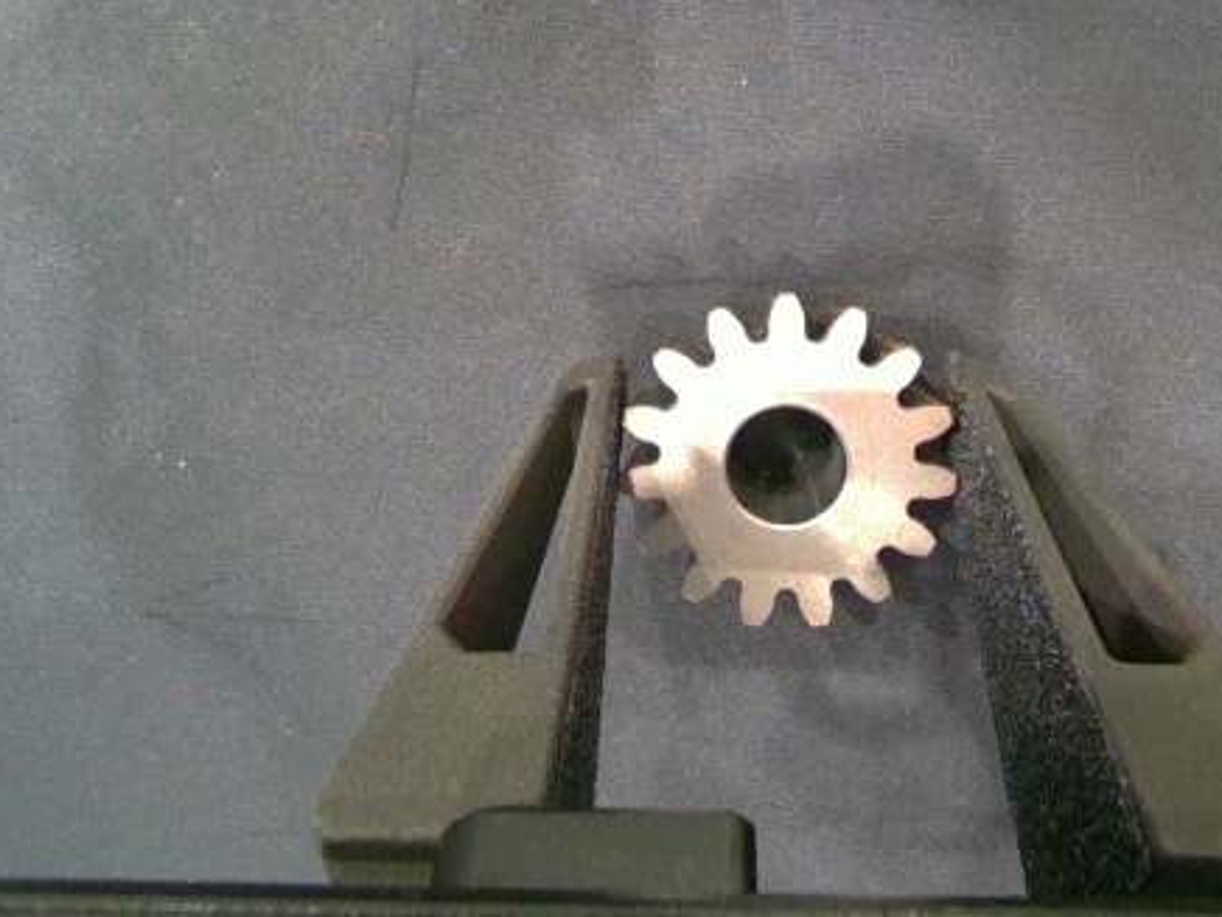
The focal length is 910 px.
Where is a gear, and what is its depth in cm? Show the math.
Location: (788, 478)
Opposite edges: (783, 295), (797, 601)
Span in pixels = √((797 - 783)² + (601 - 295)²) = 306 px
Physical span ≈ 4.0 cm
Depth = focal length × physical span / span in pixels = 910 × 4.0 / 306 = 11.9 cm
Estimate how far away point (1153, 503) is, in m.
0.14
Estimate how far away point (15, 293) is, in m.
0.14
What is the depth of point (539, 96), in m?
0.13
